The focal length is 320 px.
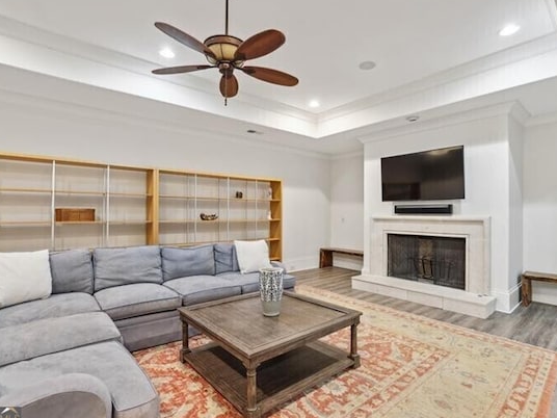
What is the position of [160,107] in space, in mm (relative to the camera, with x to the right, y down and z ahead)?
(-1531, -1323, 4186)

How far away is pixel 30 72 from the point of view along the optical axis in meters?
3.21

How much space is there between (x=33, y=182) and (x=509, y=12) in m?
5.32

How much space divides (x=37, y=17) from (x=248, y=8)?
193 cm

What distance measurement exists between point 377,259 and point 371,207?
91 cm

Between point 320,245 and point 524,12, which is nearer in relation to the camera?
point 524,12

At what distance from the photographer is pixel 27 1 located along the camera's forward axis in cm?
273

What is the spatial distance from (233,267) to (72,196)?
227cm

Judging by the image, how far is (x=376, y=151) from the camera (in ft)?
18.1

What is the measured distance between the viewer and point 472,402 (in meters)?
2.11

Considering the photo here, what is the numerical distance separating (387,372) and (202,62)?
3.69 metres

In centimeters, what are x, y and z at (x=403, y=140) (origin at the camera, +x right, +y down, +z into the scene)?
(206, -112, 512)

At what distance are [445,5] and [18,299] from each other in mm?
4406

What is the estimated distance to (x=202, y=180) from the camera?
17.5ft

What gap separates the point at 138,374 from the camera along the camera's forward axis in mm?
1754

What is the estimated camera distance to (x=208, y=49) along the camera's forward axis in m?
2.32

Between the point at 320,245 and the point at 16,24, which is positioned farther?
the point at 320,245

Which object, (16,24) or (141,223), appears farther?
(141,223)

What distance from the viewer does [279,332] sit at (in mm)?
2263

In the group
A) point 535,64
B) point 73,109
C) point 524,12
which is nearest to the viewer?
point 524,12

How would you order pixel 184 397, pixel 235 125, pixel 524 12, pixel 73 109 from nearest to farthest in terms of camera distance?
1. pixel 184 397
2. pixel 524 12
3. pixel 73 109
4. pixel 235 125

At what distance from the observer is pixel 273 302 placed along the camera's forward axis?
254cm

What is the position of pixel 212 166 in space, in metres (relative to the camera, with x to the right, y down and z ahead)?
(-1.12, -0.72, 5.47)
